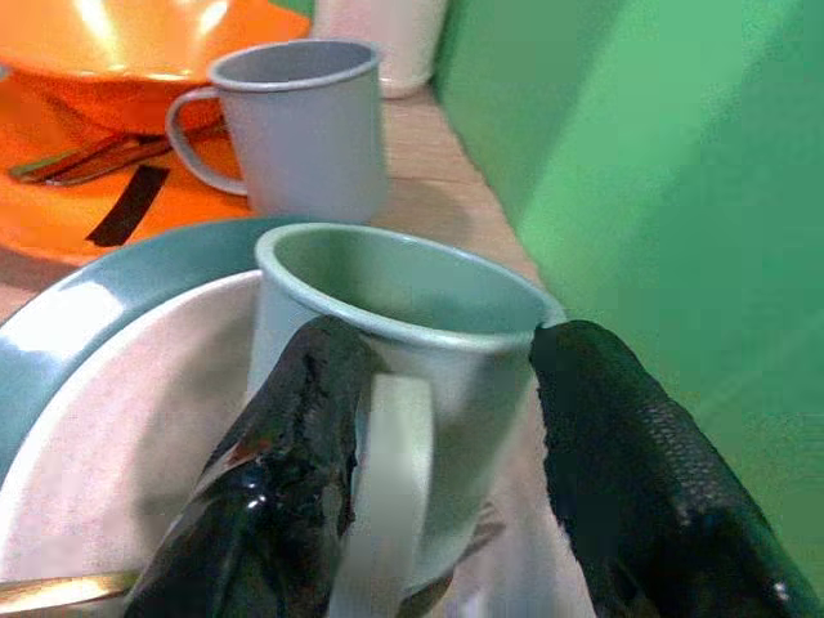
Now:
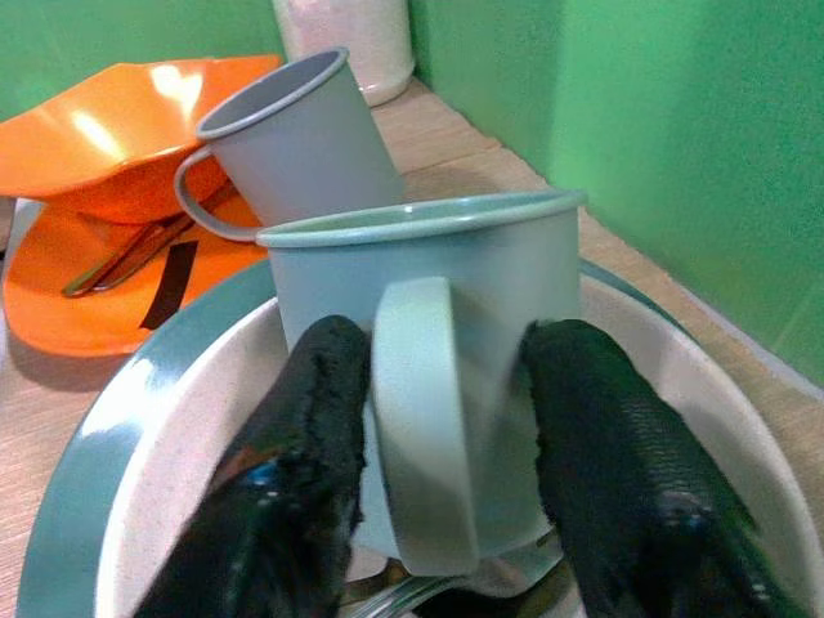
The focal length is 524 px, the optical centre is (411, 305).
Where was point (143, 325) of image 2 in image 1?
[90, 237]
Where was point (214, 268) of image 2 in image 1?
[179, 205]
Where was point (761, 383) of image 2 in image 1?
hidden
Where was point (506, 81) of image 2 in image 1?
[510, 130]
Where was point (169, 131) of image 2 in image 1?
[177, 51]
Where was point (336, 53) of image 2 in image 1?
[369, 52]
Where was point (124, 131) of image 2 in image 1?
[125, 28]
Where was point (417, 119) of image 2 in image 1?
[417, 126]
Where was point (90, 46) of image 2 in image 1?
out of view
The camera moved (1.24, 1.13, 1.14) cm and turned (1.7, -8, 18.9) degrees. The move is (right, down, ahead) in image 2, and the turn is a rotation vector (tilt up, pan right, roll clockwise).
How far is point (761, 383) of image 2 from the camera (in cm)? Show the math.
Match in image 1: hidden, so can't triangulate
Estimated depth ≈ 19.6 cm
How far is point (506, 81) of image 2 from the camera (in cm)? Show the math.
Match in image 1: (510, 130)
Lens distortion: small
Corrected for the turn = (510, 130) rotated by (-1.7, 8, -18.9) degrees = (524, 107)
Parallax in y = 107 - 81 = 26 px
Pixels from centre = 107 - 305 = -198 px
Depth = (focal length × move down - pixels from centre × move ahead) / parallax = (524 × 1.13 - (-198) × 1.14) / 26 = (592.12 - (-225.72)) / 26 = 817.84 / 26 = 31.5 cm
